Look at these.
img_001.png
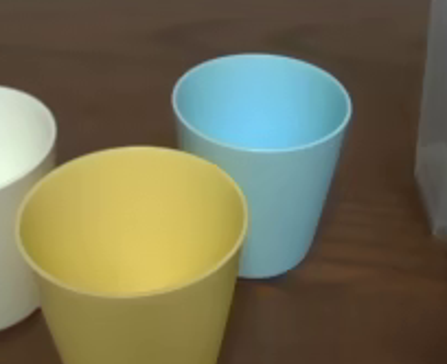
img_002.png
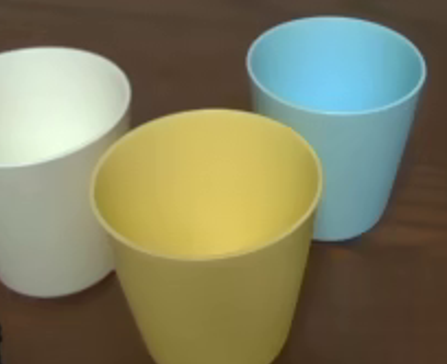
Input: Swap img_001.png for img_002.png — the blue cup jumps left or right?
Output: right
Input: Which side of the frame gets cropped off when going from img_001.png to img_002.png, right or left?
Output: right
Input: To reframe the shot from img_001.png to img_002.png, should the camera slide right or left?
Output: left
